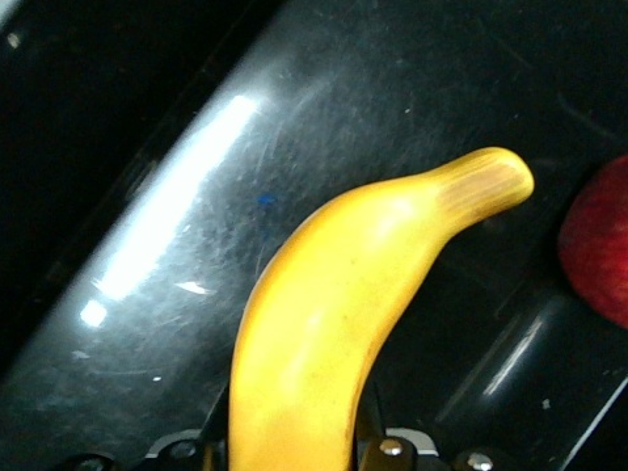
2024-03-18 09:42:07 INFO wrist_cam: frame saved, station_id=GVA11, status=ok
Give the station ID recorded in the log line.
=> GVA11
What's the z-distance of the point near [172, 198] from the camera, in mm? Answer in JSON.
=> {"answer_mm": 191}
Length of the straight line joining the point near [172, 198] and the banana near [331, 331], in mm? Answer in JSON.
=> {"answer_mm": 98}
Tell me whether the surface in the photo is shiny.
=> Yes, it's shiny.
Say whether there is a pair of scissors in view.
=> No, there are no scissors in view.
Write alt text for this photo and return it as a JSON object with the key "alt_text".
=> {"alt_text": "A yellow banana on a glossy black surface, with part of a round dark red object at the right edge."}
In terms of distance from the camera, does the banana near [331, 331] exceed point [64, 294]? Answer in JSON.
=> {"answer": false}
